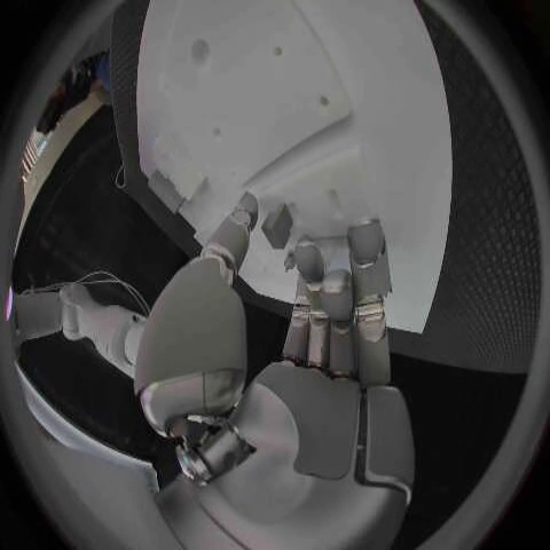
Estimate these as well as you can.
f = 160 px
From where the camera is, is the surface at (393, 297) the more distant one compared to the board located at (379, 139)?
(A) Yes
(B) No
A
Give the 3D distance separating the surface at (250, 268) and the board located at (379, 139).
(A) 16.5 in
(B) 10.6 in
B
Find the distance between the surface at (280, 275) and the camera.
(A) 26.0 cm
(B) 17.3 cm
A
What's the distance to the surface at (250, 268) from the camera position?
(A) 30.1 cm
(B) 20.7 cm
A
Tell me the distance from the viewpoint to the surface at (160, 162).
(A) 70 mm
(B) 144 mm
B
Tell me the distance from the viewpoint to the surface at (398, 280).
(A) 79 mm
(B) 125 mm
B
